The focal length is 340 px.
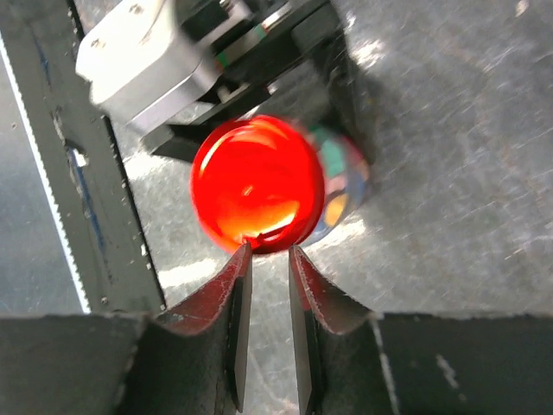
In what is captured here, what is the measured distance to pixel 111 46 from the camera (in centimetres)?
11.9

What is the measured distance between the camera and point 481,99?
21.8 centimetres

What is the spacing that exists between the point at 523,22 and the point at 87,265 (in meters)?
0.455

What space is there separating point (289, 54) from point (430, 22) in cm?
11.3

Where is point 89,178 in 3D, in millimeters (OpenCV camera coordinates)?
(-207, -33, 375)

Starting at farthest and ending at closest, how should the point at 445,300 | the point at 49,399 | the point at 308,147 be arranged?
the point at 445,300
the point at 308,147
the point at 49,399

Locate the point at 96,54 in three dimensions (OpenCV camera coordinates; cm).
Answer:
(-6.5, -5.6, 12.1)

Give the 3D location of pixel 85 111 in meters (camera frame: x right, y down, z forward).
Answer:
(-0.206, -0.105, 0.365)

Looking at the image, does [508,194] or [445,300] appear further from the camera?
[445,300]

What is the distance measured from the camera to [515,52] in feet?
0.680

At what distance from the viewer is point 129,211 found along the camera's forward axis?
0.359 m

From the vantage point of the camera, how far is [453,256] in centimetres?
23.8

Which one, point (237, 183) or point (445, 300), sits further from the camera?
point (445, 300)

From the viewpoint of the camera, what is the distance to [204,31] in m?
0.115

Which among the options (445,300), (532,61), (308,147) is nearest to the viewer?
(308,147)

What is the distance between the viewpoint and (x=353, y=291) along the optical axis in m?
0.271

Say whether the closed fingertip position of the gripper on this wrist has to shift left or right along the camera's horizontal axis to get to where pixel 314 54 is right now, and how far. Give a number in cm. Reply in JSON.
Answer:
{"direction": "right", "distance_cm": 2.1}

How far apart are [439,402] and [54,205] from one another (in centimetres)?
46.8

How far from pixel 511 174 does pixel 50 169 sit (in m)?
0.458

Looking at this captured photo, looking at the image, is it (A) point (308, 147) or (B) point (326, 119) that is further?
(B) point (326, 119)

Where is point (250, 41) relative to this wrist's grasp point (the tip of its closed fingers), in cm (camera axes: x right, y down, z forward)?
(-1.0, -10.0, 0.9)

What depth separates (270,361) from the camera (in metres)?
0.313

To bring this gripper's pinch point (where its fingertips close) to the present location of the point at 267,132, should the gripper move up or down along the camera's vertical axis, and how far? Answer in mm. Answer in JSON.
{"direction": "up", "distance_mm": 52}

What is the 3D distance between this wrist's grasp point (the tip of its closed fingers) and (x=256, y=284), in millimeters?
167

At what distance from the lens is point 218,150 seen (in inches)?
5.80

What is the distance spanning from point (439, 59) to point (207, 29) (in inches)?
6.96

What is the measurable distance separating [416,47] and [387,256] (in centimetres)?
14.9
